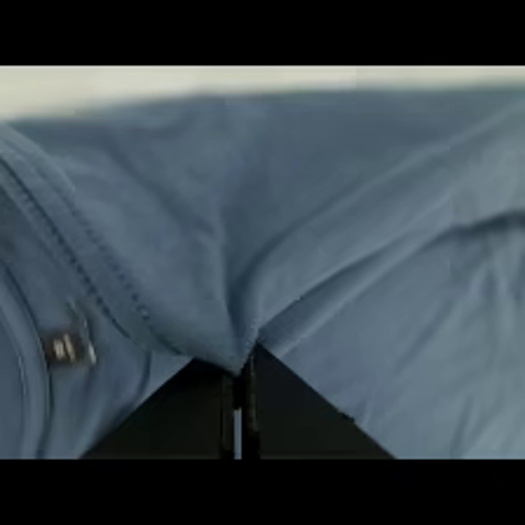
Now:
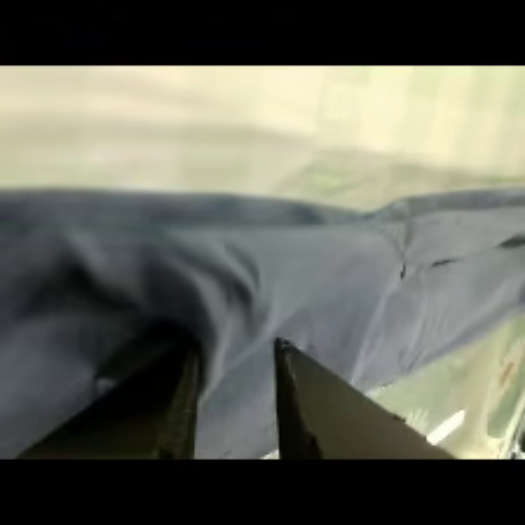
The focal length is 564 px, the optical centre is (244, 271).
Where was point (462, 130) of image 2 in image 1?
out of view
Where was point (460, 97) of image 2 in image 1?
out of view
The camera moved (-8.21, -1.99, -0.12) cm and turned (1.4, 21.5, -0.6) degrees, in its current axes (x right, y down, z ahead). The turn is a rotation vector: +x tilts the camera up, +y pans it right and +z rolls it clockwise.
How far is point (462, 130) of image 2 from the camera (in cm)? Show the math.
In image 1: out of view, so can't triangulate
Depth ≈ 37.5 cm
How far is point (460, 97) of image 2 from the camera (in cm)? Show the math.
In image 1: out of view, so can't triangulate
Depth ≈ 35.5 cm
